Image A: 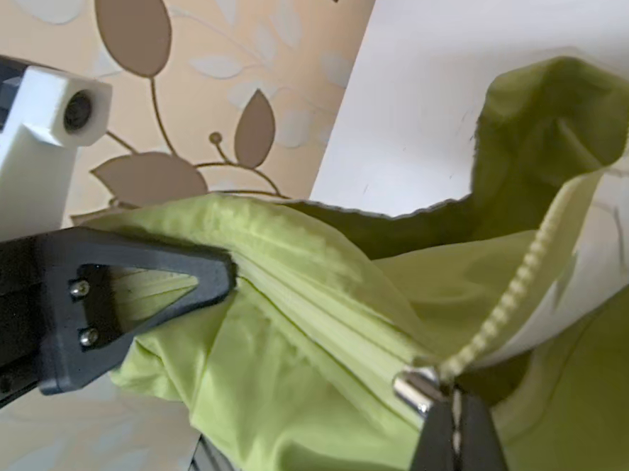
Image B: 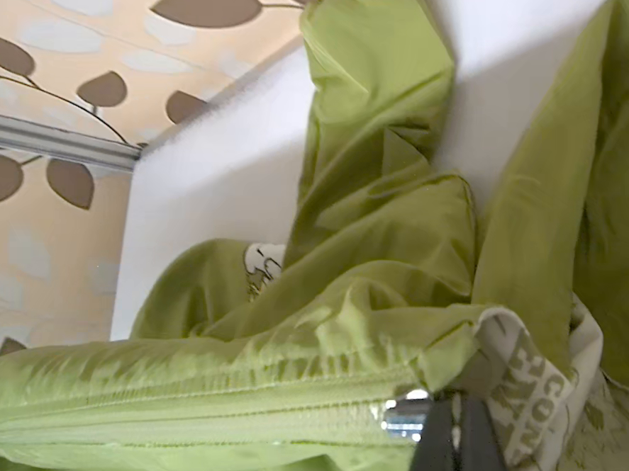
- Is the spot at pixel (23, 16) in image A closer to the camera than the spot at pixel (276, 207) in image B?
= No
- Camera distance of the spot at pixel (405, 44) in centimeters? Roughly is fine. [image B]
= 37
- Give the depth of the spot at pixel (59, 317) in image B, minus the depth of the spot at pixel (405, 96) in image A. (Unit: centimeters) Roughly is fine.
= 29
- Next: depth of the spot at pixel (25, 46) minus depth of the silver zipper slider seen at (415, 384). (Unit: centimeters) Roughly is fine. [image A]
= 53
